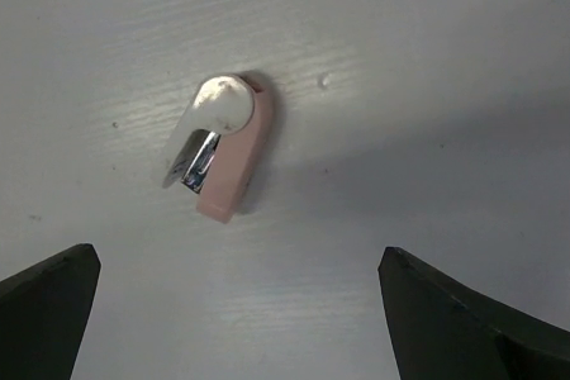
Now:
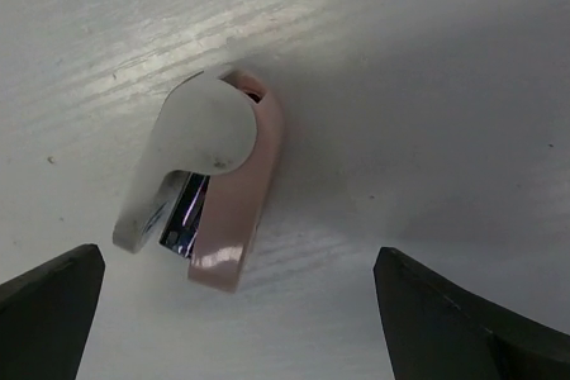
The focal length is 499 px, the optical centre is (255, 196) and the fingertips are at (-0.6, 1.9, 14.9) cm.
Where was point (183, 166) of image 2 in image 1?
[204, 126]
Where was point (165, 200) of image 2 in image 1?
[189, 151]
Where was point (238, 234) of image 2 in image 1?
[234, 182]
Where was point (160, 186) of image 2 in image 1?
[187, 139]
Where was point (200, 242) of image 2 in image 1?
[207, 185]
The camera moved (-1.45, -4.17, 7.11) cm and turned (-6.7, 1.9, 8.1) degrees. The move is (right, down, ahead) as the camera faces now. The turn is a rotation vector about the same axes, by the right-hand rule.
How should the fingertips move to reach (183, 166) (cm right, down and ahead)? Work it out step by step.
Same point in image 1: (204, 126)
Lens distortion: small
Corrected for the turn = (204, 126) rotated by (6.7, -1.9, -8.1) degrees = (172, 74)
Shift in y = 74 - 166 = -92 px
Pixels from centre = 74 - 196 = -122 px
Depth = (focal length * move down - pixels from centre * move ahead) / shift = (499 * (-4.17) - (-122) * 7.11) / (-92) = (-2080.83 - (-867.42)) / (-92) = -1213.41 / (-92) = 13.2 cm
Right of the camera = (x - centre x) * depth / focal length = (183 - 255) * 13.2 / 499 = -1.9 cm
Down from the camera = (y - centre y) * depth / focal length = (166 - 196) * 13.2 / 499 = -0.8 cm
From the fingertips = (right, down, depth) - fingertips = (-1.9, -0.8, 13.2) - (-0.6, 1.9, 14.9) = (-1.3, -2.7, -1.7) cm
Between the fingers? no
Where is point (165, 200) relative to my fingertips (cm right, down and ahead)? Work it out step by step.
Same point in image 1: (189, 151)
Lens distortion: small
Corrected for the turn = (189, 151) rotated by (6.7, -1.9, -8.1) degrees = (161, 102)
Shift in y = 102 - 200 = -98 px
Pixels from centre = 102 - 196 = -94 px
Depth = (focal length * move down - pixels from centre * move ahead) / shift = (499 * (-4.17) - (-94) * 7.11) / (-98) = (-2080.83 - (-668.34)) / (-98) = -1412.49 / (-98) = 14.4 cm
Right of the camera = (x - centre x) * depth / focal length = (165 - 255) * 14.4 / 499 = -2.6 cm
Down from the camera = (y - centre y) * depth / focal length = (200 - 196) * 14.4 / 499 = 0.1 cm
From the fingertips = (right, down, depth) - fingertips = (-2.6, 0.1, 14.4) - (-0.6, 1.9, 14.9) = (-2.0, -1.8, -0.5) cm
Between the fingers? maybe
